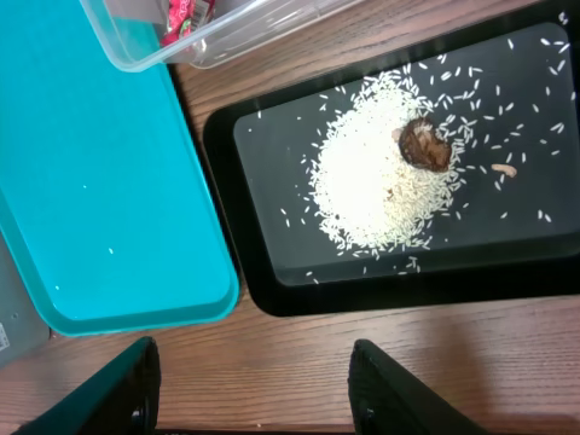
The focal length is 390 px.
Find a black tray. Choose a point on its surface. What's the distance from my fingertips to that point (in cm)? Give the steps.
Where the fingertips would meet: pixel (251, 359), depth ≈ 9.5 cm
Black tray: pixel (512, 257), depth ≈ 30.1 cm
Forward = object depth - fingertip depth = 30.1 - 9.5 = 20.6 cm
Right of the fingertips ≈ 20.1 cm
Down from the fingertips ≈ -0.2 cm
Straight-line distance = √(forward² + right² + down²) = √(20.6² + 20.1² + (-0.2)²) = 28.8 cm
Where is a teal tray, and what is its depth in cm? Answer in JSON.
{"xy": [71, 131], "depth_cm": 41.8}
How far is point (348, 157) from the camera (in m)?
0.321
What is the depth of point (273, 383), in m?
0.425
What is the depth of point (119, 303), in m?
0.469
